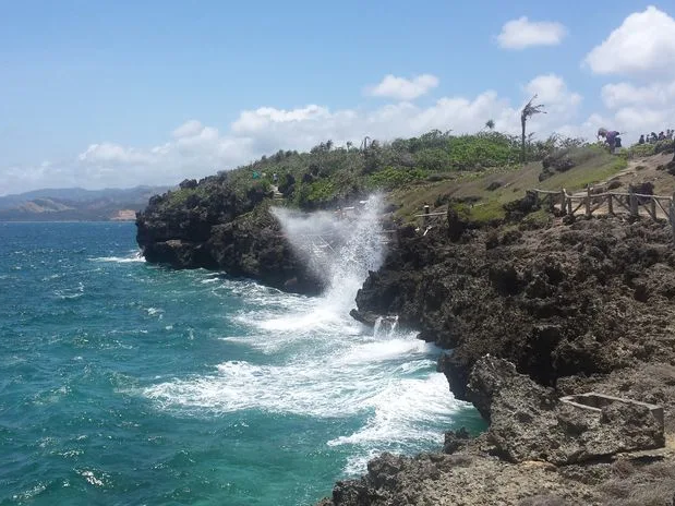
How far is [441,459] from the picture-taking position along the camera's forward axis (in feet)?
47.0

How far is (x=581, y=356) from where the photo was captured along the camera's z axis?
2040cm

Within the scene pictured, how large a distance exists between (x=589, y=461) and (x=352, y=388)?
13437mm

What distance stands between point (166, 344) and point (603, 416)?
2523 centimetres

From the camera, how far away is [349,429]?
22373mm

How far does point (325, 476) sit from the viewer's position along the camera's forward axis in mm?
19170

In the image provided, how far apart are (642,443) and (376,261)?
3254 centimetres

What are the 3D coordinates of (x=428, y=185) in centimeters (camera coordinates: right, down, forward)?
(722, -535, 6321)

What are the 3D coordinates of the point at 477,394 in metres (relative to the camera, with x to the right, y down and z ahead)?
(3.43, 3.48, 19.52)

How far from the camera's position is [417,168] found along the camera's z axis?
71120 mm

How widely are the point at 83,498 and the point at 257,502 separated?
14.4 feet

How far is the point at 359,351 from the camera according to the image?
106 ft

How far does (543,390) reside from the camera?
57.7ft

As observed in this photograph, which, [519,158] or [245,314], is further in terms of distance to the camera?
[519,158]

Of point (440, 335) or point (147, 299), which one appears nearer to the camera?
point (440, 335)

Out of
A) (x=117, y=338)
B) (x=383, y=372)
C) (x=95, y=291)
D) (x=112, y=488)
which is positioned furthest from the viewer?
(x=95, y=291)

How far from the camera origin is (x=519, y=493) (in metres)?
12.5

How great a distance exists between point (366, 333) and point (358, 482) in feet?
71.8

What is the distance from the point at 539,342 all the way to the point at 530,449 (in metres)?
7.56

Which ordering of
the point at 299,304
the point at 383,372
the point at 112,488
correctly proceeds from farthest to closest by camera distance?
the point at 299,304
the point at 383,372
the point at 112,488

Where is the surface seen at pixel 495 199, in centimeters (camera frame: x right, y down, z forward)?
(959, -328, 4817)

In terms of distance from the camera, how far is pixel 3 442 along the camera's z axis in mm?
23062

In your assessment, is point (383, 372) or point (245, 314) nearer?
point (383, 372)
